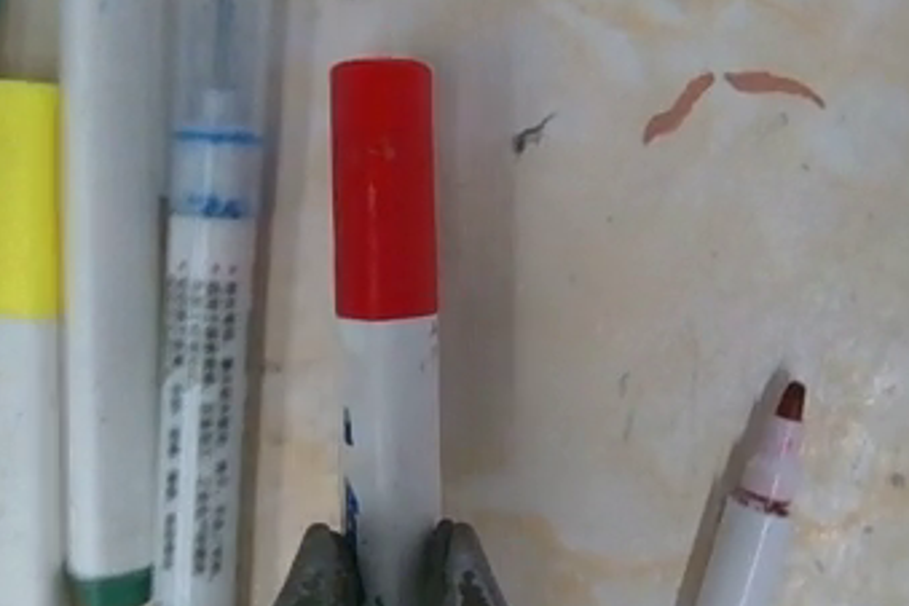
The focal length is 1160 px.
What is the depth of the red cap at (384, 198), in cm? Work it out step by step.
Real size ≈ 3.0 cm
Edge pixels: (384, 60), (384, 320)
Apparent size = 320 − 60 = 260 px
Depth = focal length × real size ÷ apparent size = 1160 × 3.0 ÷ 260 = 13.4 cm
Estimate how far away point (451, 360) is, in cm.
15.8
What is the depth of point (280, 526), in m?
0.17
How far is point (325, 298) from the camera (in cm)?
15.9
